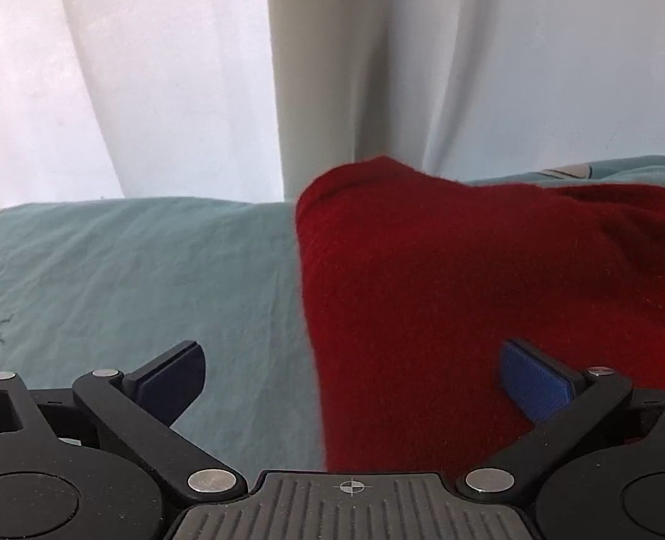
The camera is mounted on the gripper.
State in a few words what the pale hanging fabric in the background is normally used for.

Covering a window

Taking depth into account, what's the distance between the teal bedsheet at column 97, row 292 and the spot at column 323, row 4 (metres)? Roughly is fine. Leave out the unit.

0.28

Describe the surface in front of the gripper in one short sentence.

It is a soft surface covered with a teal cloth, like a bed.

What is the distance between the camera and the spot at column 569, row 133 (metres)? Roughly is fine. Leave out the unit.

0.40

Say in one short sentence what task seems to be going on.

The gripper seems to be about to handle or fold a piece of fabric.

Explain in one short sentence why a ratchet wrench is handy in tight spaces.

It can keep turning a bolt with short back-and-forth swings, without being lifted off and refitted.

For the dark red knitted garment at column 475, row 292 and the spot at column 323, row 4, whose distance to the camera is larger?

spot at column 323, row 4

